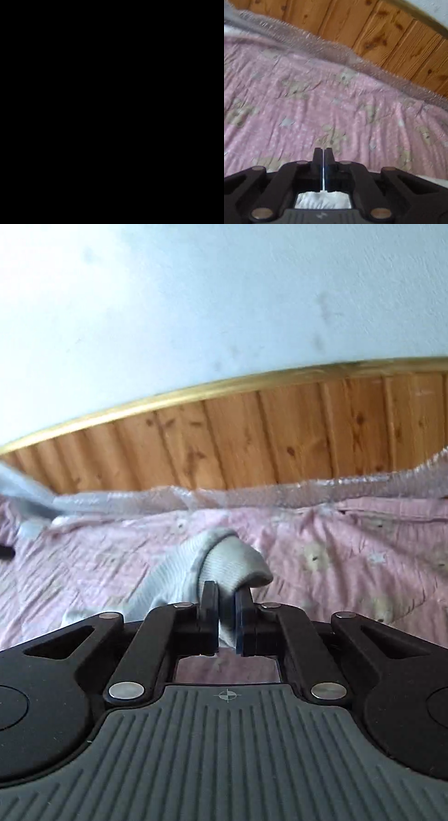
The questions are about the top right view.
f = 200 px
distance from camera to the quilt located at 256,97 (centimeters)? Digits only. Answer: 31.8
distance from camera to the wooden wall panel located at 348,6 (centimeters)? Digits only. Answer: 39.9
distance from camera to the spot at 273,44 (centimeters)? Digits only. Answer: 40.2
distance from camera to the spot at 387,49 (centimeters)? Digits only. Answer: 47.4
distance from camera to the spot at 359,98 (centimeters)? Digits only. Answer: 39.9
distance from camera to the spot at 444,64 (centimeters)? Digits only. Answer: 47.6
